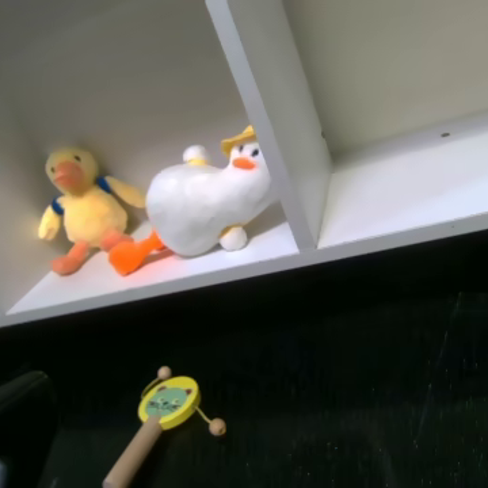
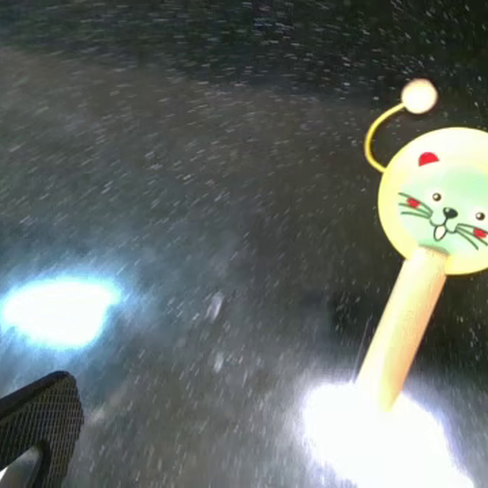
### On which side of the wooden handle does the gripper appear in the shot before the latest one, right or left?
Right

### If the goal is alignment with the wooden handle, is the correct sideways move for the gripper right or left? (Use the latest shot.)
Right

